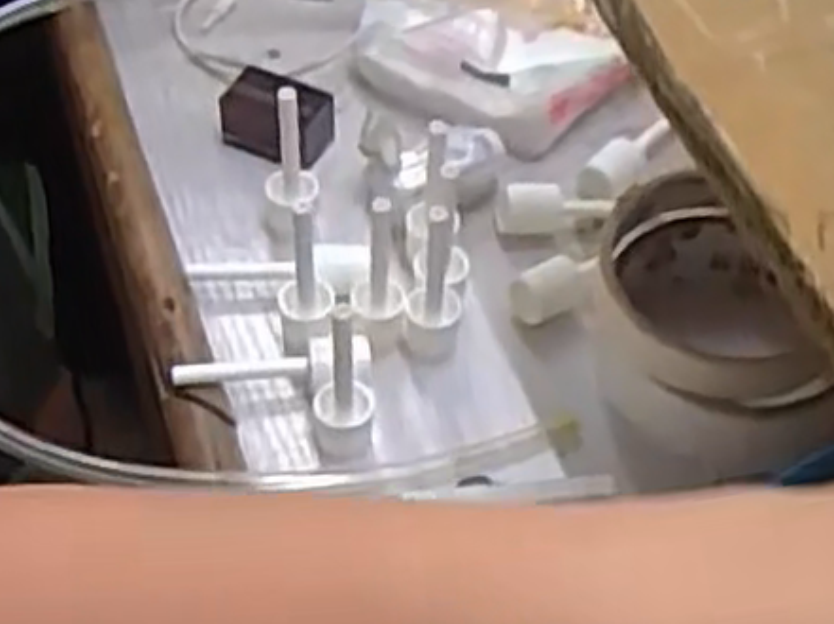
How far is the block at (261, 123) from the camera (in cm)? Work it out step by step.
Edges: (219, 97), (333, 140)
True size ≈ 4.7 cm
Size in pixels = sqrt((333 - 219)^2 + (140 - 97)^2) = 122 px
Focal length ≈ 1340 px
Depth = focal length * true size / size in pixels = 1340 * 4.7 / 122 = 51.6 cm
